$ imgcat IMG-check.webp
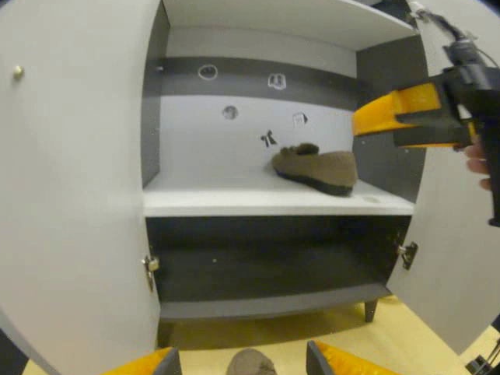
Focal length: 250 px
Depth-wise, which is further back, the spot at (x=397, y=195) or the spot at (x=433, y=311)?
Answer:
the spot at (x=397, y=195)
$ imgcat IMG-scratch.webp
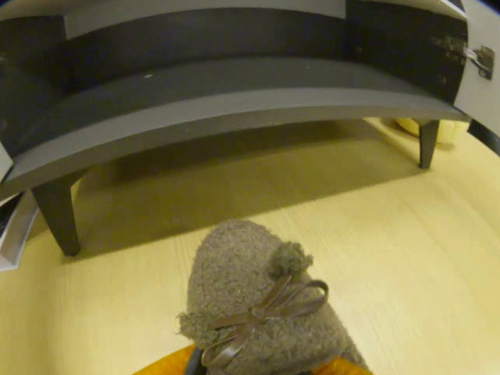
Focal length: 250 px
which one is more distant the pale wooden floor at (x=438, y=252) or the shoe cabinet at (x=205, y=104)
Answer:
the pale wooden floor
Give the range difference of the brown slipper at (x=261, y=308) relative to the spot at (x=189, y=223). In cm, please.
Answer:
-13.8 cm
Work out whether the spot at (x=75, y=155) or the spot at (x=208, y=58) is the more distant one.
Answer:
the spot at (x=208, y=58)
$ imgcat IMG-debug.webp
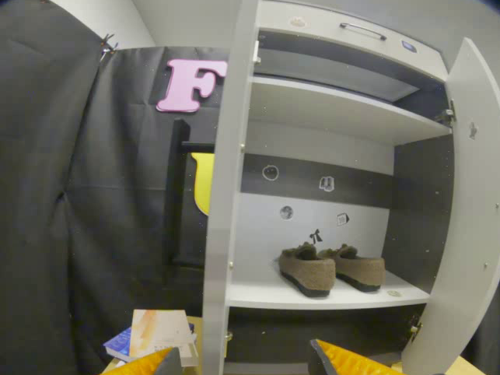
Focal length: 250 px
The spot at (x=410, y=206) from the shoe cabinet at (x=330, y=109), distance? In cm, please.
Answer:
40.3 cm
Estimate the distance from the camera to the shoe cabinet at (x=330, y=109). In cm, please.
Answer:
51.5 cm
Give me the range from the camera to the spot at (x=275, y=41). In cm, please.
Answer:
49.1 cm
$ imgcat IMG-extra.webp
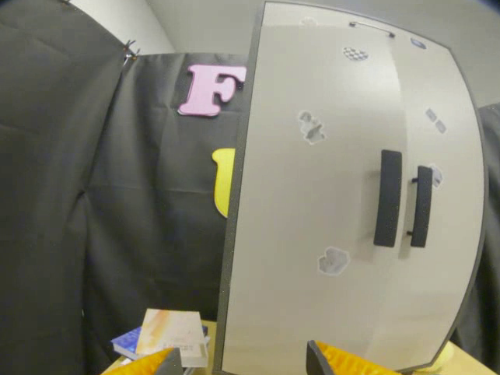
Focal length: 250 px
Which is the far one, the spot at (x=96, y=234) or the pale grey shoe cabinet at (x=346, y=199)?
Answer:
the spot at (x=96, y=234)
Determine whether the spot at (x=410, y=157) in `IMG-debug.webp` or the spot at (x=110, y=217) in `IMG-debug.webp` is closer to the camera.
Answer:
the spot at (x=410, y=157) in `IMG-debug.webp`
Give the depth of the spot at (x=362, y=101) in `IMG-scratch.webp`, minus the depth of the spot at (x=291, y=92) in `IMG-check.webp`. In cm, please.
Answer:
-39.5 cm
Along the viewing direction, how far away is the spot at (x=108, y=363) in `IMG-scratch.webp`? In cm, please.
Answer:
12.0 cm
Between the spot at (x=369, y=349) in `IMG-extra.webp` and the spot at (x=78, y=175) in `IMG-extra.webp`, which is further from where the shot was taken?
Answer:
the spot at (x=78, y=175) in `IMG-extra.webp`
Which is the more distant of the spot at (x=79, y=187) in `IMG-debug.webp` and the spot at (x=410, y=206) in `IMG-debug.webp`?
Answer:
the spot at (x=79, y=187) in `IMG-debug.webp`
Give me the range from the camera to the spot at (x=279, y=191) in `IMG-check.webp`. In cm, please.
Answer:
42.4 cm
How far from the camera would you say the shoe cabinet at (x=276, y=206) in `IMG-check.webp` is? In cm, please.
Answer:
34.9 cm
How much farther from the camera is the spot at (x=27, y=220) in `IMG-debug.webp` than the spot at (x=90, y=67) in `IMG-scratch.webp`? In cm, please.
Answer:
36.8 cm
